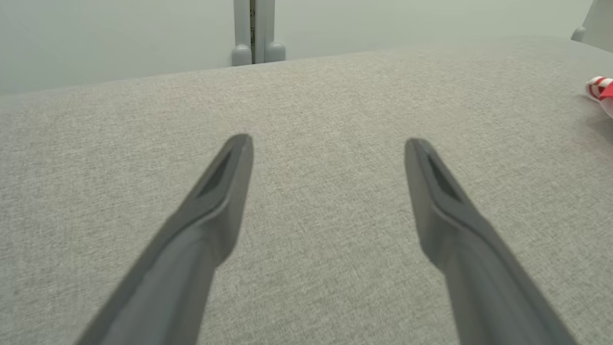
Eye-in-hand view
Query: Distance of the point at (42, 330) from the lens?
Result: Approx. 0.157m
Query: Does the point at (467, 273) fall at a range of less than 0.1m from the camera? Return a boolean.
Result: True
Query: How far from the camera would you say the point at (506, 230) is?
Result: Approx. 0.214m
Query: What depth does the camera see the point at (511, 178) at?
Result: Approx. 0.248m
